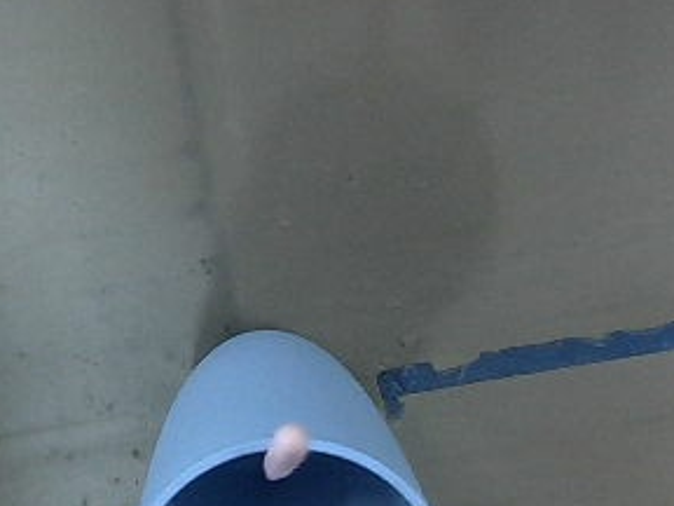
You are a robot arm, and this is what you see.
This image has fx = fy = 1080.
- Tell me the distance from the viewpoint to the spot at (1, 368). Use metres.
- The camera is 0.355 m from the spot at (1, 368).
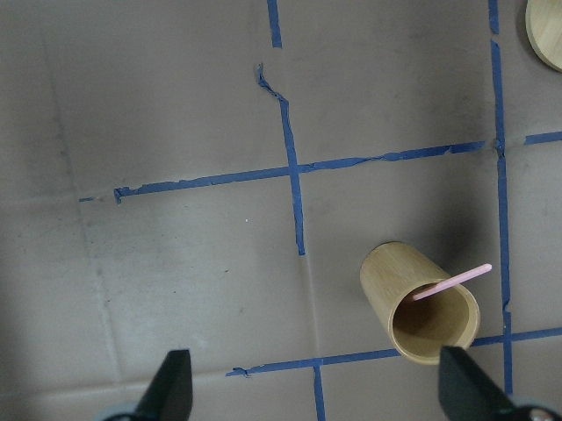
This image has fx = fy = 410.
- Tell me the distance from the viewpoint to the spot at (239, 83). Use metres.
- The camera is 0.448 m from the spot at (239, 83).
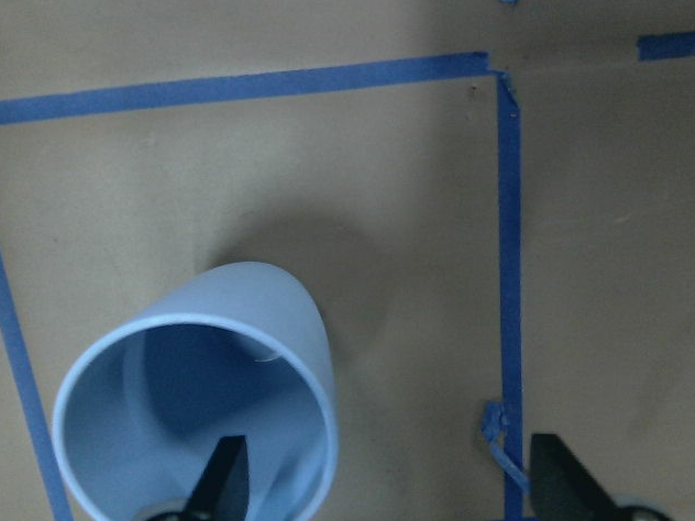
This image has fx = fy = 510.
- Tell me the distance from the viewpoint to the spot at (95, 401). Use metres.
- The camera is 0.157 m from the spot at (95, 401).
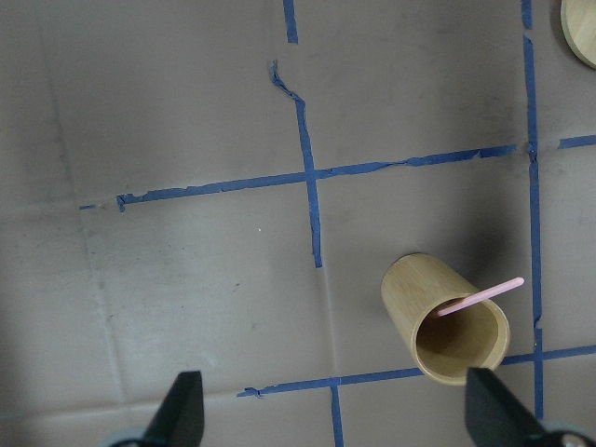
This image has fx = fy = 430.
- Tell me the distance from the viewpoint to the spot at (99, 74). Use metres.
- The camera is 0.437 m from the spot at (99, 74).
